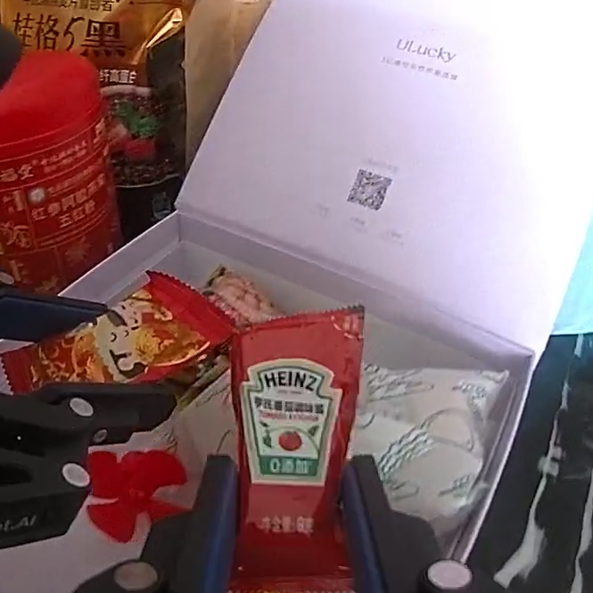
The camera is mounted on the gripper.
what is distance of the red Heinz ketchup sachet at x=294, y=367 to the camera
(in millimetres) approximately 137mm
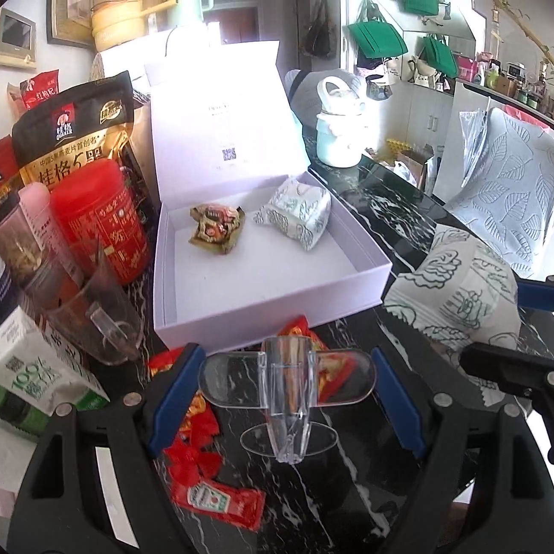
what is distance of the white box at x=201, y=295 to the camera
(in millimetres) approximately 286mm
